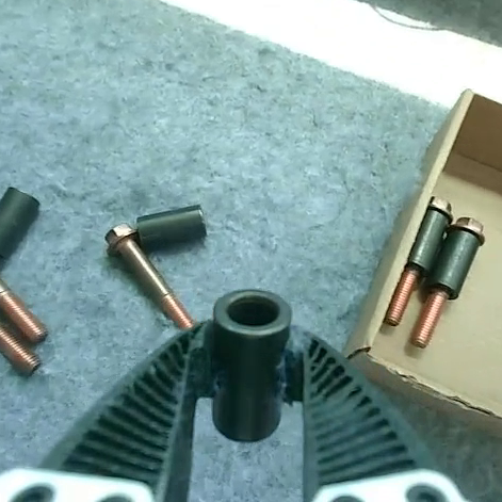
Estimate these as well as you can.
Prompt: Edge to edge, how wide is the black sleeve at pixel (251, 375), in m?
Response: 0.017

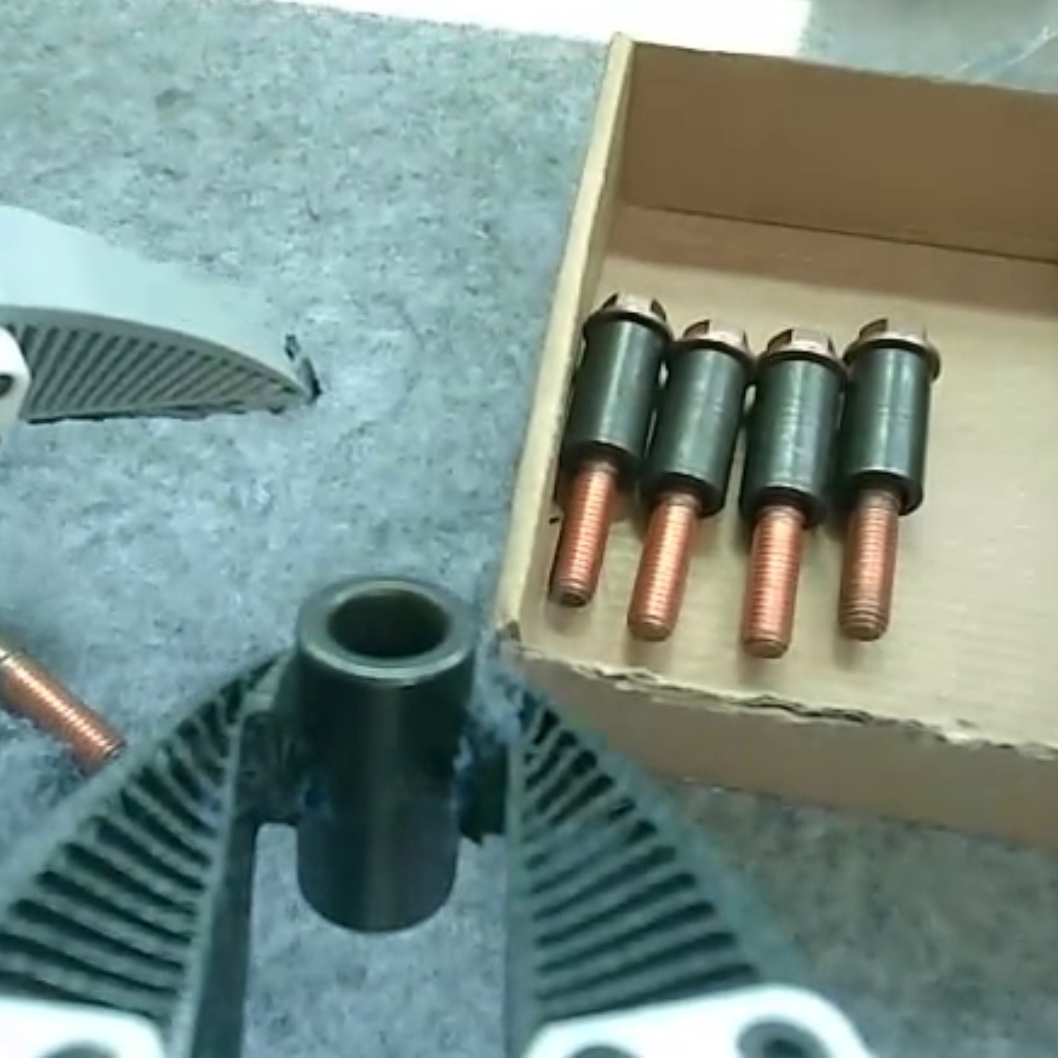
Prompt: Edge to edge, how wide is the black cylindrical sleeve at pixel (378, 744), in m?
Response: 0.017

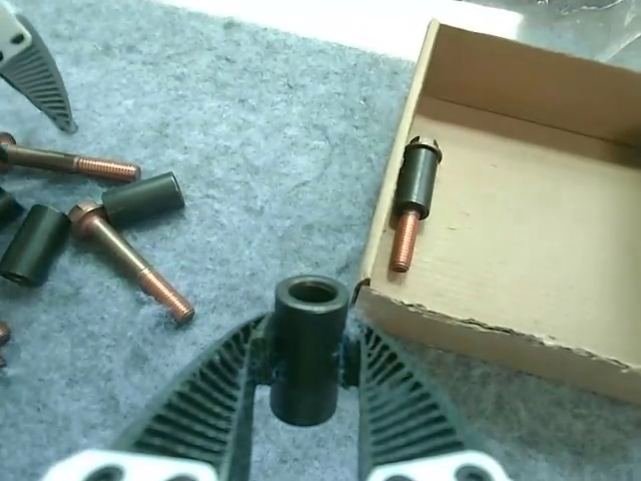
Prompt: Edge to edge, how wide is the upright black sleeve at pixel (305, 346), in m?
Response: 0.018

